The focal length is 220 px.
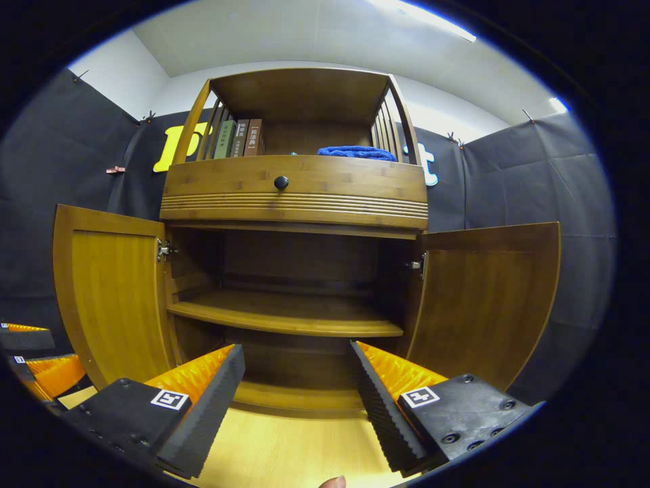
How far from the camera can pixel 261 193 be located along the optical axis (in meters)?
0.36

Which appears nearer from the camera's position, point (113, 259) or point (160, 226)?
point (113, 259)

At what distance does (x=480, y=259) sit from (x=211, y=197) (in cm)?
45.0

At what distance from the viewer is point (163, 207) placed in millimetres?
346

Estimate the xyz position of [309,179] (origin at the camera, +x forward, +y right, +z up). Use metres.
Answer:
(0.372, -0.025, 0.130)

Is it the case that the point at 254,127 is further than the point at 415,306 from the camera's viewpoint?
Yes

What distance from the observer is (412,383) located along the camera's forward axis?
0.08 m

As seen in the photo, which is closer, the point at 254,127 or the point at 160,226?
the point at 160,226

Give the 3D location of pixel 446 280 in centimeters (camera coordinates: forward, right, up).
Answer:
(30.0, 19.4, -6.3)

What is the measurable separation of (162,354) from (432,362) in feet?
1.81

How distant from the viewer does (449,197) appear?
3.405 ft

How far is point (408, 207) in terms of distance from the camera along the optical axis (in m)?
0.38

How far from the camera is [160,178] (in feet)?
2.40

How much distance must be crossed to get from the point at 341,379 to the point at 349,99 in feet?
3.50

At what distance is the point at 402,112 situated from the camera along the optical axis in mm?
433

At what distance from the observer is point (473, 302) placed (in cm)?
23.2

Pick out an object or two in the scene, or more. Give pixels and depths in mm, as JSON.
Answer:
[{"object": "cabinet", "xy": [292, 203], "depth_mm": 366}]

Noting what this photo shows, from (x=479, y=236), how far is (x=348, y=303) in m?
0.44
